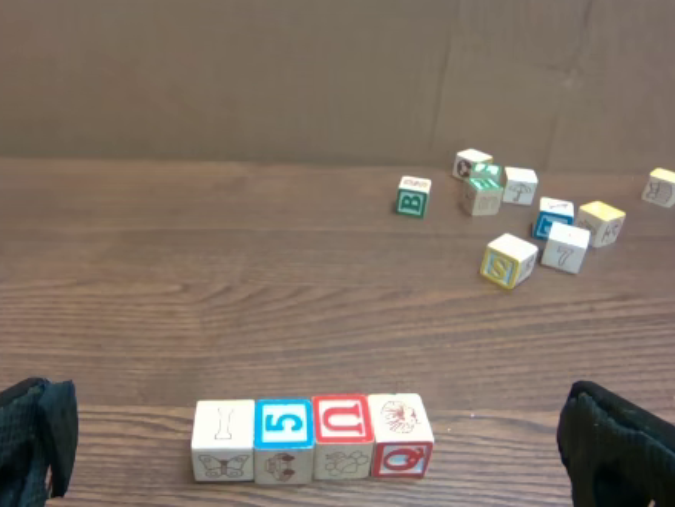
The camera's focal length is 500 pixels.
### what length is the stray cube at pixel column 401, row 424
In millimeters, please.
Around 41 millimeters long.

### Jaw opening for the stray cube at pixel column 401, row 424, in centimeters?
About 2.8 centimeters, judging by the image.

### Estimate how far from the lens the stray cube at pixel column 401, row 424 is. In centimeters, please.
Estimated at 25.5 centimeters.

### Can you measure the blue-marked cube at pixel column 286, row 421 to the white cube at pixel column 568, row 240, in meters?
They're about 0.301 meters apart.

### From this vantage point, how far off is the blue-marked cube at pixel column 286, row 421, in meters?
The blue-marked cube at pixel column 286, row 421 sits about 0.255 meters away.

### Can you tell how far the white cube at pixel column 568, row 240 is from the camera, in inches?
Maybe 16.5 inches.

